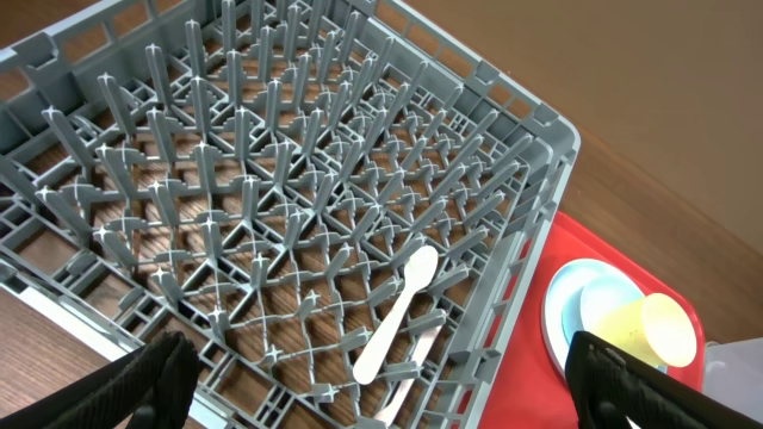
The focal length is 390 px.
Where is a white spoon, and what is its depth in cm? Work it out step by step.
Position in the image: (420, 268)
Edges: (361, 384), (431, 247)
Apparent span = √((431 - 361)² + (384 - 247)²) = 154 px
Actual span ≈ 15.8 cm
Distance = focal length × actual span / apparent span = 390 × 15.8 / 154 = 40.0 cm
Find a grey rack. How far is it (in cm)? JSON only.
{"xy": [208, 204], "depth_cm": 40.2}
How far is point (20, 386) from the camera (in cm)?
29.8
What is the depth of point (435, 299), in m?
0.427
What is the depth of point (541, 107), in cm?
49.7
